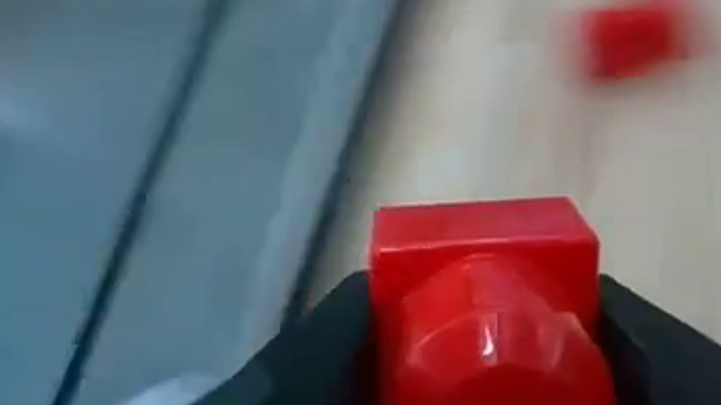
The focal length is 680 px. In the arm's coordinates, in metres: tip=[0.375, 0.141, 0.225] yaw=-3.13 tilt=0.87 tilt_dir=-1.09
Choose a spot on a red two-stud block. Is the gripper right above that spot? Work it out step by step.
Red two-stud block: pixel (638, 30)
Spot straight below the gripper: (480, 309)
Offset right in the image ≈ 0.003 m
Offset up in the image ≈ 0.200 m
Image right, in the arm's axes = (cos(yaw), sin(yaw)) = (cos(-3.13), sin(-3.13)) = (-1.000, -0.012)
Image up, in the arm's axes = (-sin(yaw), cos(yaw)) = (0.012, -1.000)
Move = offset right * image right + offset up * image up = 0.003 * (-1.000, -0.012) + 0.200 * (0.012, -1.000) = (-0.001, -0.200) m
Goal = tip + move = (0.375, 0.141) + (-0.001, -0.200) = (0.374, -0.059) m
Length of the move = sqrt((-0.001)^2 + (-0.200)^2) = 0.200 m
Lined up (within 0.02 m)? 0.200 >= 0.02, so no
